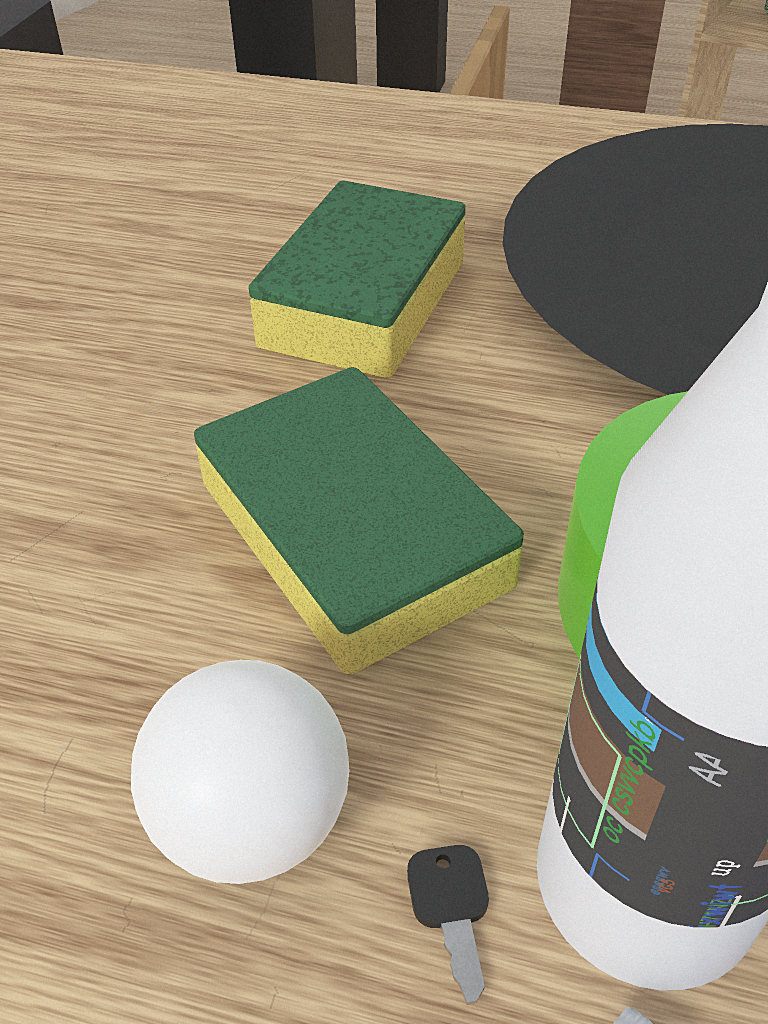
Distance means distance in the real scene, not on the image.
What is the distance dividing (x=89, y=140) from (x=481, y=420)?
33.1 centimetres

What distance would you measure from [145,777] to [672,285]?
0.338 metres

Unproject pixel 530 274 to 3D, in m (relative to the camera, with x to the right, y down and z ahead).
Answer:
(0.066, -0.108, 0.449)

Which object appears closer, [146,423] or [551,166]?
[146,423]

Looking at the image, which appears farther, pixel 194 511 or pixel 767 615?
pixel 194 511

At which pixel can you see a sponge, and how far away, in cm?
(359, 277), 41.7 cm

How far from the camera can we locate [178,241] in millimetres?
501

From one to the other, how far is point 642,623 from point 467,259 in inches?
13.75

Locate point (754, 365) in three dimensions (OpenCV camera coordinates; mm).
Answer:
(53, -21, 142)

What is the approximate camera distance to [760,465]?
5.61 inches

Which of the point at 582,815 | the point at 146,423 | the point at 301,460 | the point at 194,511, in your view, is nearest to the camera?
the point at 582,815

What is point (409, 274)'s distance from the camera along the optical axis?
41.8 centimetres

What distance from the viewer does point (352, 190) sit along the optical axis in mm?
469

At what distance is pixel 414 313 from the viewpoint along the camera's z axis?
426 millimetres

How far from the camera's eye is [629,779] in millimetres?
194

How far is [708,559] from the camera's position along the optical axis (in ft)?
0.498

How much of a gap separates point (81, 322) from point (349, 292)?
0.431 ft

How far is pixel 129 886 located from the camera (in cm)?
26.9
